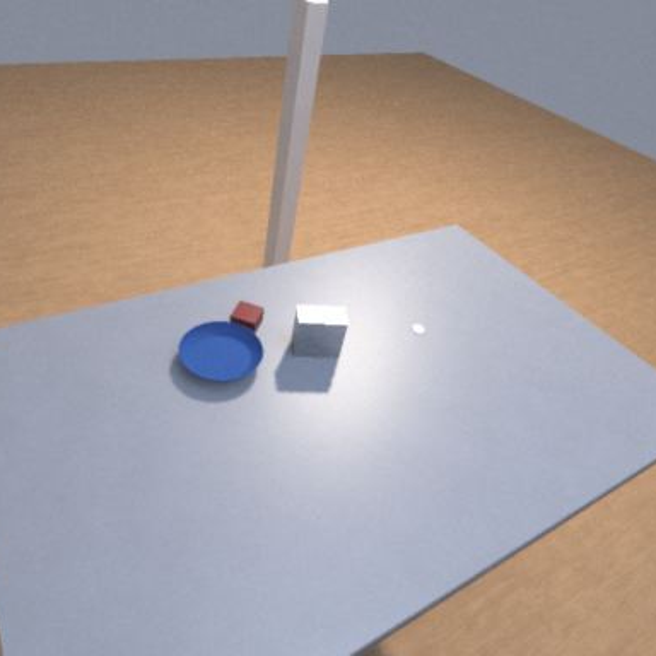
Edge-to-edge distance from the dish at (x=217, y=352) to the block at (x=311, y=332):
2 in
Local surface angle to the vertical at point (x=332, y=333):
0°
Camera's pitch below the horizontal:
40°
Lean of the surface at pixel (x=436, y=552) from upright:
90°
